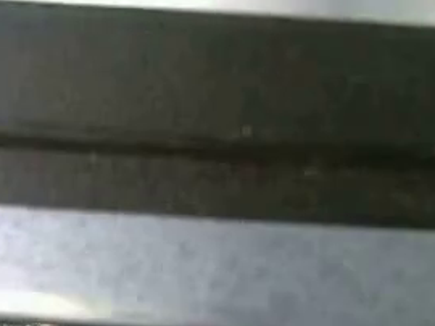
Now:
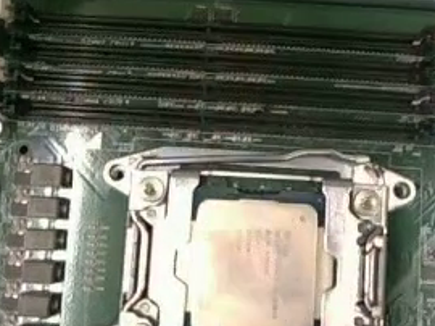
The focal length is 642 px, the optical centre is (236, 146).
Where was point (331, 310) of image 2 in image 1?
out of view
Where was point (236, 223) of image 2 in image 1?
out of view
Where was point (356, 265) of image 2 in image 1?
out of view
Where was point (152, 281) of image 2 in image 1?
out of view
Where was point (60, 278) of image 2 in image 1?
out of view
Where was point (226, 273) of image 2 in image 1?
out of view
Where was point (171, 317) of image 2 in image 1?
out of view
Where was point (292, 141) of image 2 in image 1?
out of view
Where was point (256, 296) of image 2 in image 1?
out of view
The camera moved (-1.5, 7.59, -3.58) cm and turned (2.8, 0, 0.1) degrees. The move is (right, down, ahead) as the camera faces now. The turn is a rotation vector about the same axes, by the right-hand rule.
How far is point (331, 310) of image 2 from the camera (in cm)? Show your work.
In image 1: out of view, so can't triangulate
Depth by eye ≈ 19.8 cm
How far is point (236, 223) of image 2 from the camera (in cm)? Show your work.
In image 1: out of view, so can't triangulate
Depth by eye ≈ 20.2 cm
